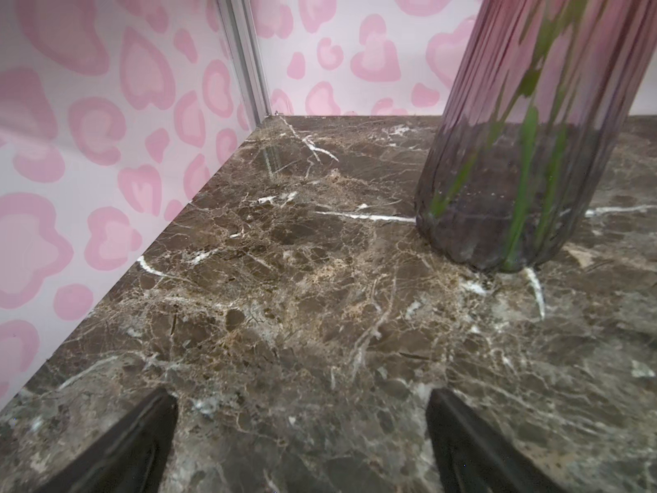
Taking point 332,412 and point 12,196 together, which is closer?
point 332,412

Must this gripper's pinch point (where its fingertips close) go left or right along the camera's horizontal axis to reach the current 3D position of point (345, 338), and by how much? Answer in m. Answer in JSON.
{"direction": "right", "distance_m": 0.020}

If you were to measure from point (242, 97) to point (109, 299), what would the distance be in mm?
350

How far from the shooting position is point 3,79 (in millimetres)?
185

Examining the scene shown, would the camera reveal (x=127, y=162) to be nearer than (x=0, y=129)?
No

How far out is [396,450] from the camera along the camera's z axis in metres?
0.15

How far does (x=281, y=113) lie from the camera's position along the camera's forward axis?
0.48 meters

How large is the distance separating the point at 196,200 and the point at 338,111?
0.27 m

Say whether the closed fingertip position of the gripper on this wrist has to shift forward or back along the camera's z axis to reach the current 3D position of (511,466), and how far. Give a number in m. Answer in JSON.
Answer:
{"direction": "back", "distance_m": 0.025}

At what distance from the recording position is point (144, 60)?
0.936 feet

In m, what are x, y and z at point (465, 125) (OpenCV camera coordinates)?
(0.079, -0.067, 0.171)

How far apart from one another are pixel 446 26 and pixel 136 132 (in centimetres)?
38.5

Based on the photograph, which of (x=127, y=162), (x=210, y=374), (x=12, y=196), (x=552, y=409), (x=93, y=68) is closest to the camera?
(x=552, y=409)

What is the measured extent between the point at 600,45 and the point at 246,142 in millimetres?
361

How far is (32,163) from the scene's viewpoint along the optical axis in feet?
0.68

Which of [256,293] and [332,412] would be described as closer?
[332,412]

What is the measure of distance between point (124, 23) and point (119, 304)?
26.6cm

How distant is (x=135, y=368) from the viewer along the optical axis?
0.18 m

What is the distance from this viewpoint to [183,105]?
340 mm

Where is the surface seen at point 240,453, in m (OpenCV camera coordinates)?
(-0.049, 0.107, 0.148)

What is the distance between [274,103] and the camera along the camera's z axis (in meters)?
0.47

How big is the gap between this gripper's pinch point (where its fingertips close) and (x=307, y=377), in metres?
0.08

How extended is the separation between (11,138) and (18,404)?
19.0cm

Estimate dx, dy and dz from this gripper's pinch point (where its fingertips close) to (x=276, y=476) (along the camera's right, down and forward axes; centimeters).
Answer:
(-1.8, 6.1, 4.6)

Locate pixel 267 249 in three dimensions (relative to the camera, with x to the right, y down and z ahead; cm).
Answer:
(-5.7, 0.2, 24.9)

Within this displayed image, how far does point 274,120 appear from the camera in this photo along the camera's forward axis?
0.43 m

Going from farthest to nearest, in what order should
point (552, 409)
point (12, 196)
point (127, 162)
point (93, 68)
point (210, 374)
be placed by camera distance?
point (127, 162) → point (93, 68) → point (12, 196) → point (210, 374) → point (552, 409)
